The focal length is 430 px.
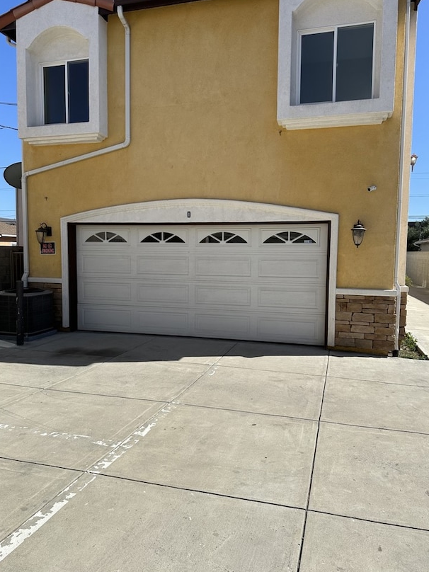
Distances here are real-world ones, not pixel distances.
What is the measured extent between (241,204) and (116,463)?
17.5ft

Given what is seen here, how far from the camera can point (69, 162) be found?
29.4 ft

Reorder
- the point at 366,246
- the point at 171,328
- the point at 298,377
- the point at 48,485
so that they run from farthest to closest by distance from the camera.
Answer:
the point at 171,328
the point at 366,246
the point at 298,377
the point at 48,485

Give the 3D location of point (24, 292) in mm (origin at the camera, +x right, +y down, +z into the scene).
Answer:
(-3989, 127, 9150)

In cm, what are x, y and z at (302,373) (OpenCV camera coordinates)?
(131, 130, 643)

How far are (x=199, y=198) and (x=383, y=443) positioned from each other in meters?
5.46

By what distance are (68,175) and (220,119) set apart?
3405 mm

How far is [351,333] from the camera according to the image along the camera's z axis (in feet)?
25.0

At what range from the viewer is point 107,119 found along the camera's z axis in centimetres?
866

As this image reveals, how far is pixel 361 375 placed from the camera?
20.9 ft

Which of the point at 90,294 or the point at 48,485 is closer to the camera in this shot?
the point at 48,485

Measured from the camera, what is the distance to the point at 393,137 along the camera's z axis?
717 cm

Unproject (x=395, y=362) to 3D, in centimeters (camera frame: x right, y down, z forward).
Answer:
(297, 125, 710)

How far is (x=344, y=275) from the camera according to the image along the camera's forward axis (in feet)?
24.9

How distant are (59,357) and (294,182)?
16.6ft

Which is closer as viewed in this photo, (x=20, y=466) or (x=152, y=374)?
(x=20, y=466)

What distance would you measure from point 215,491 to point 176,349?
456 cm

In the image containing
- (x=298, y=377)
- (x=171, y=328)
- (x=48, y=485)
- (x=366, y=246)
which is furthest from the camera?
(x=171, y=328)

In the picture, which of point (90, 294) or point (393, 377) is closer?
point (393, 377)

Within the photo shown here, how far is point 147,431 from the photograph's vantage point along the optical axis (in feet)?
14.4

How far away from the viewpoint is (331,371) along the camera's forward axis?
6546 millimetres

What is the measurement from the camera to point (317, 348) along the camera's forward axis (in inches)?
311

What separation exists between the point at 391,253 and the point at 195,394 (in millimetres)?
4157
